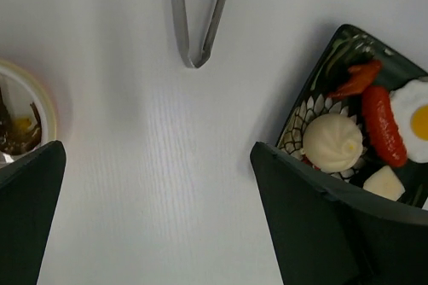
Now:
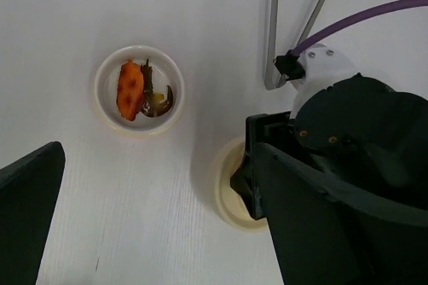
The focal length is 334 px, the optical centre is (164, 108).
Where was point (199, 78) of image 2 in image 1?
[83, 76]
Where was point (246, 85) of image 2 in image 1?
[156, 68]
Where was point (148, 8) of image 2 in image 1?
out of view
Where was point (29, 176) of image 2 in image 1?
on the gripper
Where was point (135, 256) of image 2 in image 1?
out of view
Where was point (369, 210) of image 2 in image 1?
on the gripper
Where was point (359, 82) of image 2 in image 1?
moved
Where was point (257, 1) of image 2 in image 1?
out of view
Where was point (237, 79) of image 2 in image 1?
[141, 63]
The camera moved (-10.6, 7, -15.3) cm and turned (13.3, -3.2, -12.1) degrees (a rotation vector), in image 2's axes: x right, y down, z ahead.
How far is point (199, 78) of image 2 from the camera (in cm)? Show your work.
Match in image 1: (83, 76)
Lens distortion: small
Without the rotation = (83, 76) rotated by (-13.3, 3.2, 12.1) degrees = (103, 139)
Shift in x = 103 − 199 = -96 px
Pixels from centre = 103 − 164 = -61 px
Depth = (focal length × move right − pixels from centre × move ahead) ÷ shift = (334 × (-10.6) − (-61) × (-15.3)) ÷ (-96) = (-3540.4 − 933.3) ÷ (-96) = -4473.7 ÷ (-96) = 46.6 cm
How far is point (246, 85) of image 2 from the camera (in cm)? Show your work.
Match in image 1: (156, 68)
Lens distortion: small
Without the rotation = (156, 68) rotated by (-13.3, 3.2, 12.1) degrees = (175, 147)
Shift in x = 175 − 246 = -71 px
Pixels from centre = 175 − 164 = 11 px
Depth = (focal length × move right − pixels from centre × move ahead) ÷ shift = (334 × (-10.6) − 11 × (-15.3)) ÷ (-71) = (-3540.4 − (-168.3)) ÷ (-71) = -3372.1 ÷ (-71) = 47.5 cm
